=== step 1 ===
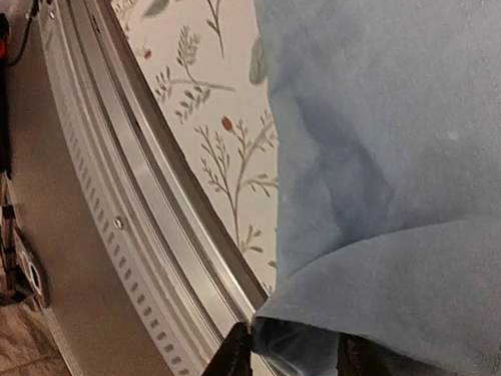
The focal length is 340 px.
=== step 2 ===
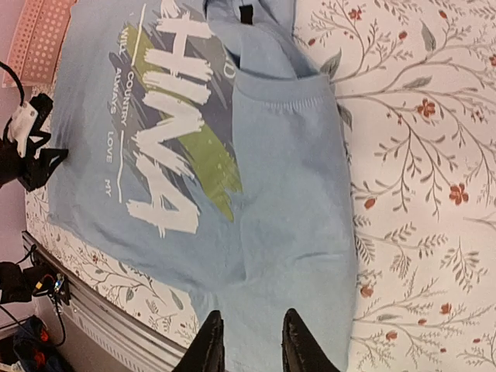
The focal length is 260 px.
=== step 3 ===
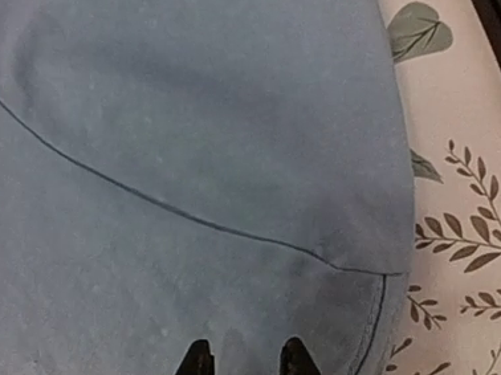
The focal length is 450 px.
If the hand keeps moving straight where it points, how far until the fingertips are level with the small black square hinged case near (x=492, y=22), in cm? 6.1 cm
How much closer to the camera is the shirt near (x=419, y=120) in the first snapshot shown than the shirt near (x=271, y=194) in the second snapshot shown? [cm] 11.0 cm
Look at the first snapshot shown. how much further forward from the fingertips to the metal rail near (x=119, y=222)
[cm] 13.0 cm
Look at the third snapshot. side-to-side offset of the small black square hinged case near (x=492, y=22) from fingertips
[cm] right 7.6 cm
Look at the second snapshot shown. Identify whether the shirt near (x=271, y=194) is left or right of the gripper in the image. right
